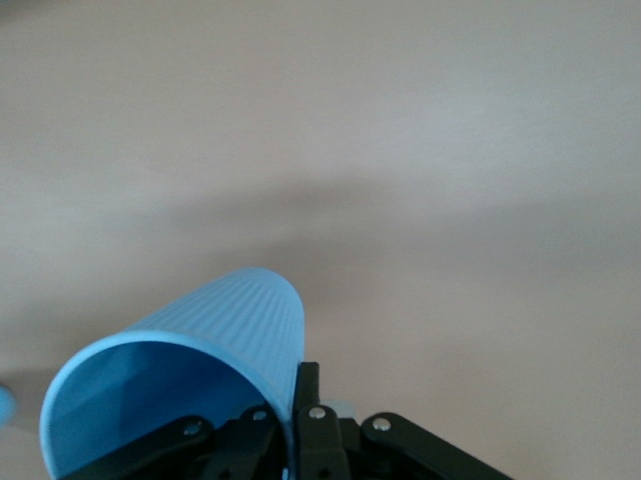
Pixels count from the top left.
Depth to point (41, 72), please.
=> 15.8 inches.
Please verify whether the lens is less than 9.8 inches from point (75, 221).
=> No.
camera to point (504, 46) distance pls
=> 13.4 inches.
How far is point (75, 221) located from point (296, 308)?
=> 13.9 inches.
